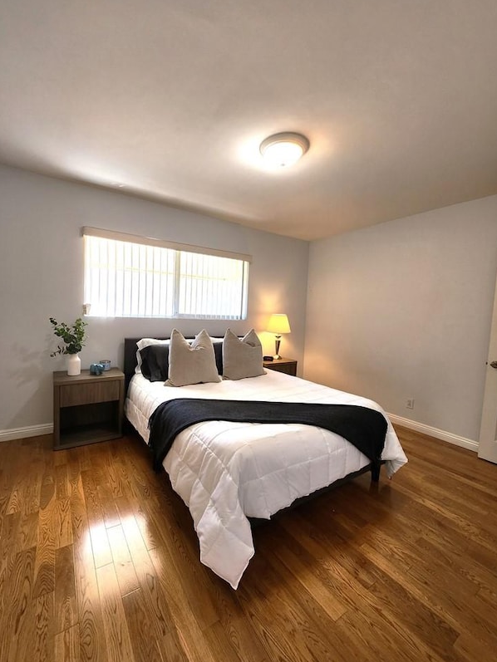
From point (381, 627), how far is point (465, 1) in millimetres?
2480

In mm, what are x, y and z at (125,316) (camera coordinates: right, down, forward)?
(-1332, -149, 3028)

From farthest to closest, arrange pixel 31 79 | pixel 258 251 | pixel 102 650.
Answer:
pixel 258 251 > pixel 31 79 > pixel 102 650

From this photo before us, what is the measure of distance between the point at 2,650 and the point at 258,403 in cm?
156

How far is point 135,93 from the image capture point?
1557 mm

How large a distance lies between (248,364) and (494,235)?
8.70 ft

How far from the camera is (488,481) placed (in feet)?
7.52

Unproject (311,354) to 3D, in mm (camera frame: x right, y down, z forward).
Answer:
(1005, 381, 4544)

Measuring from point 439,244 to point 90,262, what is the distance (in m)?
3.66

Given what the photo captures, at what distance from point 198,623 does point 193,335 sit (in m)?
2.65

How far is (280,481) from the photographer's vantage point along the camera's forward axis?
4.82 feet

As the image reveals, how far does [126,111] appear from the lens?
1.70m

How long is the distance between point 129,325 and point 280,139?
7.42 ft

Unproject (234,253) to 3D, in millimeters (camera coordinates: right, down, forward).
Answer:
(-184, -1012, 3720)

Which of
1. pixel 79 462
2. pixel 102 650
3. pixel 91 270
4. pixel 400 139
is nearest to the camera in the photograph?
pixel 102 650

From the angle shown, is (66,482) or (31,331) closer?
(66,482)

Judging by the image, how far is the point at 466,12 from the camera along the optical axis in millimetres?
1130

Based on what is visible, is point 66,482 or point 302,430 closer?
point 302,430

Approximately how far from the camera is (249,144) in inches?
78.6

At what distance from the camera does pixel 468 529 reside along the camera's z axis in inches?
68.7

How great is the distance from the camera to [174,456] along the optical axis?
171 cm

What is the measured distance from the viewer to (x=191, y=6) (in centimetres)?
112

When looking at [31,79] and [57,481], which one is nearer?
[31,79]
